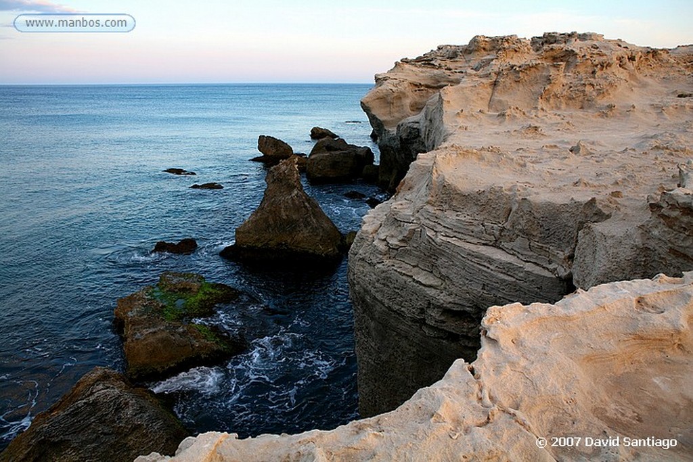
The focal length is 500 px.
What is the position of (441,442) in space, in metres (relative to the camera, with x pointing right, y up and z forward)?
(0.70, -1.55, 3.67)

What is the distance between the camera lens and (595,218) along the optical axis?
24.0 feet

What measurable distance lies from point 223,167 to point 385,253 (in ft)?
112

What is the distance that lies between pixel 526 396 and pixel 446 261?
165 inches

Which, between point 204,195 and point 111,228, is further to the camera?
point 204,195

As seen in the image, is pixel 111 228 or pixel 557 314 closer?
pixel 557 314

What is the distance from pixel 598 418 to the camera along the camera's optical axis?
13.2 ft

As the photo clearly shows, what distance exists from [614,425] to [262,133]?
62.1 meters

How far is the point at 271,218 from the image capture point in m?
20.9

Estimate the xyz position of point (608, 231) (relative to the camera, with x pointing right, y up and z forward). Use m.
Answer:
(3.59, -0.01, 6.85)

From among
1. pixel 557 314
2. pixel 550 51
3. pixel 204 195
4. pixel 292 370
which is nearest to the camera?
pixel 557 314

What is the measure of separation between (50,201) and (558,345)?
3063 cm

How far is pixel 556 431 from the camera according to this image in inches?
152

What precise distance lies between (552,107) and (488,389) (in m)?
14.1

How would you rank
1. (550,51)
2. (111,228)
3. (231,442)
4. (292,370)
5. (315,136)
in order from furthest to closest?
(315,136), (111,228), (550,51), (292,370), (231,442)

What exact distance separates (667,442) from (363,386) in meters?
7.37

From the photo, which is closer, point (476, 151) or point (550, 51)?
point (476, 151)

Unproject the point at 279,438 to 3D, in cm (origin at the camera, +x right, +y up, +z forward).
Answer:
(-54, -168, 406)

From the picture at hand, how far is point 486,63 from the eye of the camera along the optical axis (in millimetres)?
20516

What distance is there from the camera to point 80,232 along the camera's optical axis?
24.1m

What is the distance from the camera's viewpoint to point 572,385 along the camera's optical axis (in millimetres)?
4230

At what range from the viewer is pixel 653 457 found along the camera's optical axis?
361 cm

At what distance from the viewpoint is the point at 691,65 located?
18.7 m
